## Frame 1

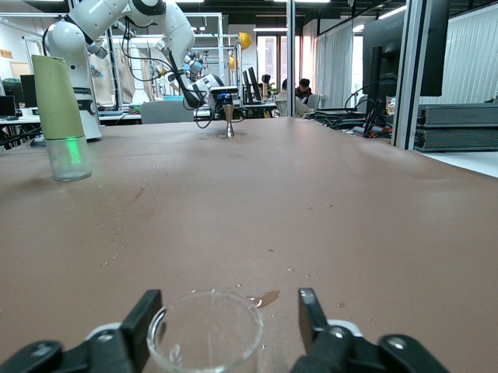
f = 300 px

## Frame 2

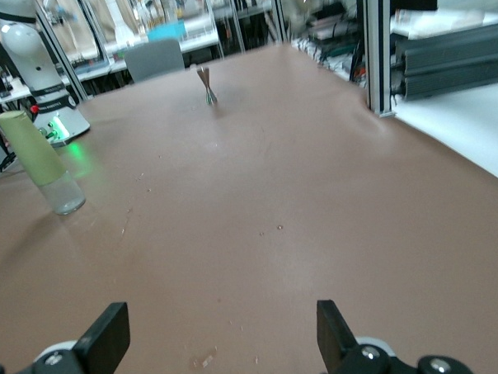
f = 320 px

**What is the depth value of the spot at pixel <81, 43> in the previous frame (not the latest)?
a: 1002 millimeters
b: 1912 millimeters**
a

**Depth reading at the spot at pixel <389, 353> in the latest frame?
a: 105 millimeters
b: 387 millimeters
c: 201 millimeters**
a

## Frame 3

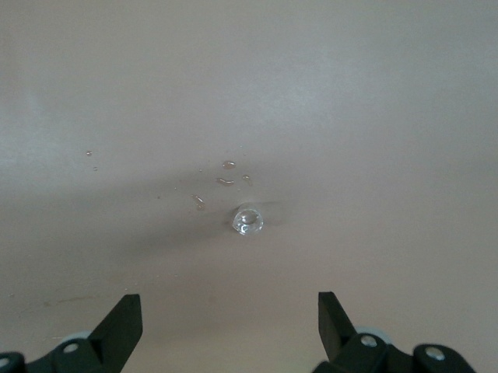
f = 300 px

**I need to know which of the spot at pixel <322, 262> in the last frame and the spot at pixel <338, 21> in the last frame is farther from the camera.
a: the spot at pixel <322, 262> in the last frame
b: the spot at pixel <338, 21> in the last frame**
a

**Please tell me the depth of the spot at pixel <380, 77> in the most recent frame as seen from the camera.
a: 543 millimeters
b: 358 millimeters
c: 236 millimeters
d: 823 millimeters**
a

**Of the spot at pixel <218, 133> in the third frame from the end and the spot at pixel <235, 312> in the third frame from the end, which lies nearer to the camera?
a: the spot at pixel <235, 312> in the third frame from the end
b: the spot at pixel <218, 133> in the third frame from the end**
a

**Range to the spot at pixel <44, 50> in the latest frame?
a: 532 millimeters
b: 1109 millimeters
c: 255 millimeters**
a

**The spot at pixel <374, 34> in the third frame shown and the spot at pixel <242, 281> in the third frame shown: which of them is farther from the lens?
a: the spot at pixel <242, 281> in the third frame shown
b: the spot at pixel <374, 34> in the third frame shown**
a

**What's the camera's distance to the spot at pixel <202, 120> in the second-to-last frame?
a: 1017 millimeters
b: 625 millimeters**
a

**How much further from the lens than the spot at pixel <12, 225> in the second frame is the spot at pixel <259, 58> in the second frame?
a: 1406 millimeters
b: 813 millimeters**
b

